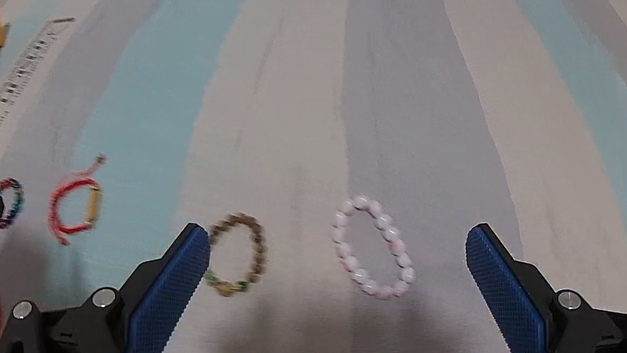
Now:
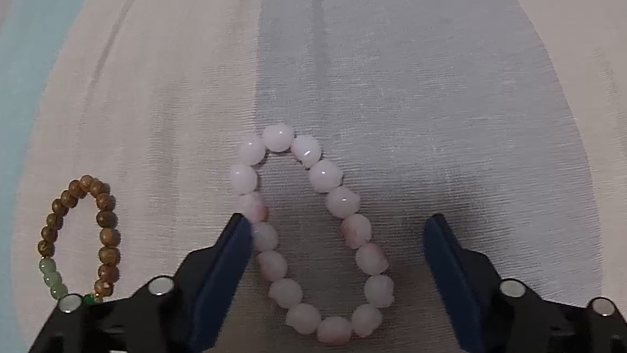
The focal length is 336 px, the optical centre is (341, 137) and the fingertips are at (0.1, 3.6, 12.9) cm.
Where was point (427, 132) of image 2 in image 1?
[436, 206]
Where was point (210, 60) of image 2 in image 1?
[317, 153]
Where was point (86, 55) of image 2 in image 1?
[222, 134]
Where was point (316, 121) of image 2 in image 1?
[380, 195]
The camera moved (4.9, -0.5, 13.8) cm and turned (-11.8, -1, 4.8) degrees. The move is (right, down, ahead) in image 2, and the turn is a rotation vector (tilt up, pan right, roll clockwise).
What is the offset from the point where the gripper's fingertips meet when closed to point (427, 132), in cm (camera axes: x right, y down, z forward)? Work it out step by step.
Match in image 1: (436, 206)
Lens distortion: too large to triangulate
Estimated depth ~ 13.8 cm
Right of the camera = (x - centre x) * depth / focal length = (427 - 341) * 13.8 / 336 = 3.5 cm
Down from the camera = (y - centre y) * depth / focal length = (132 - 137) * 13.8 / 336 = -0.2 cm
Offset = (right, down, depth) - fingertips = (3.5, -0.2, 13.8) - (0.1, 3.6, 12.9) = (3.4, -3.8, 0.9) cm
Between the fingers? no
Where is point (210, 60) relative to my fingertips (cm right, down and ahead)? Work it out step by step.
Match in image 1: (317, 153)
Lens distortion: too large to triangulate
Estimated depth ~ 15.3 cm
Right of the camera ~ -6.4 cm
Down from the camera ~ -3.8 cm
Offset = (right, down, depth) - fingertips = (-6.4, -3.8, 15.3) - (0.1, 3.6, 12.9) = (-6.5, -7.4, 2.4) cm
Between the fingers? no
